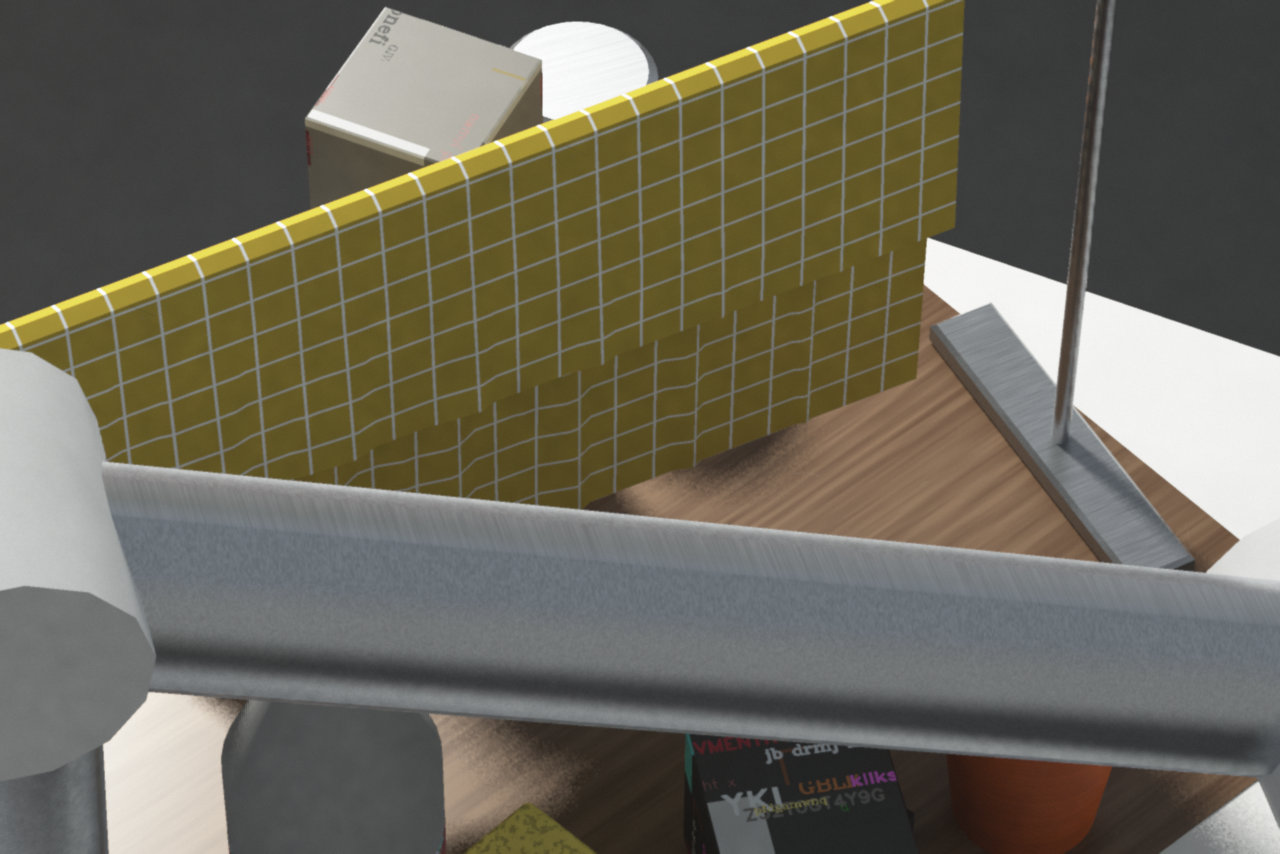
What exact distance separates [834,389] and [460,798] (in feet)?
0.713

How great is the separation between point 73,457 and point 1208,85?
224.4cm

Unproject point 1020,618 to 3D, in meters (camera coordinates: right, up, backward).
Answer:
(0.100, -0.051, -1.289)

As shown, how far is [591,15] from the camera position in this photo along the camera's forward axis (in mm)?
3377

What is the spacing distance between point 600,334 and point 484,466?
0.088m

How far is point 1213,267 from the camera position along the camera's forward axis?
126.86 inches

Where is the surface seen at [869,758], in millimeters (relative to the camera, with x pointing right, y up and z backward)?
(86, -124, -1826)

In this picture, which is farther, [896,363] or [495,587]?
[896,363]

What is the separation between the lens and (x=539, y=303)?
1.765 m

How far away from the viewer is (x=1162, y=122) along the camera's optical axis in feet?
10.864

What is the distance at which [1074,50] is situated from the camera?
3357mm

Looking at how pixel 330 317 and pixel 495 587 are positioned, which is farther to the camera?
pixel 330 317

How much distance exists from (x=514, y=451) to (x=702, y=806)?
0.503 ft

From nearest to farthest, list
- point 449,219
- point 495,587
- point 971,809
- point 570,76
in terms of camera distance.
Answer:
point 495,587 → point 449,219 → point 971,809 → point 570,76

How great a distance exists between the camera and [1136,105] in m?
3.322

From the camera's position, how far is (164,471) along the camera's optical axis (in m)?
1.191

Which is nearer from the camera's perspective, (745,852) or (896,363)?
(745,852)

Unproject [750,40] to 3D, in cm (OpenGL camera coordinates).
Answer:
(7.6, 26.6, -336.1)

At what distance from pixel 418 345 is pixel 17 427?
592mm

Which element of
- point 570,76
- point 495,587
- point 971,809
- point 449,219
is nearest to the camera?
point 495,587

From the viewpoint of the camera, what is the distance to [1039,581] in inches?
51.21

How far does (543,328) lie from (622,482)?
0.452ft

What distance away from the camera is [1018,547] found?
198.2cm
